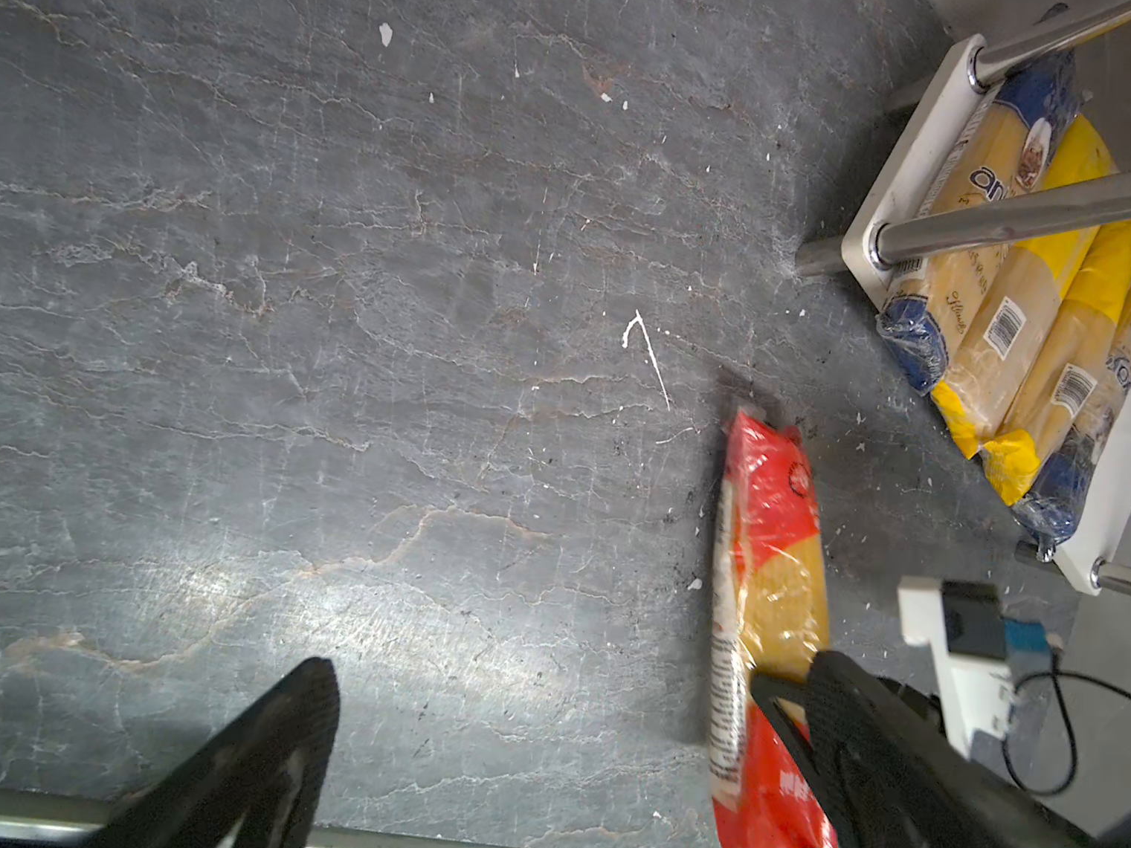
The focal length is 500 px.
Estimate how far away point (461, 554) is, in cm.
29.9
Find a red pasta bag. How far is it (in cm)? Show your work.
Location: (772, 606)
Edges: (712, 643), (827, 639)
Apparent size = √((827 - 712)² + (643 - 639)²) = 115 px
True size ≈ 7.6 cm
Depth = focal length × true size / apparent size = 500 × 7.6 / 115 = 33.0 cm
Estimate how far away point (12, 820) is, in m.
0.22
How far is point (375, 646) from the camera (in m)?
0.28
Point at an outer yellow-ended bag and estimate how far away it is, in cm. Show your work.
Location: (1054, 392)
Edges: (1044, 344), (1097, 373)
Apparent size = √((1097 - 1044)² + (373 - 344)²) = 60 px
True size ≈ 4.7 cm
Depth = focal length × true size / apparent size = 500 × 4.7 / 60 = 39.2 cm
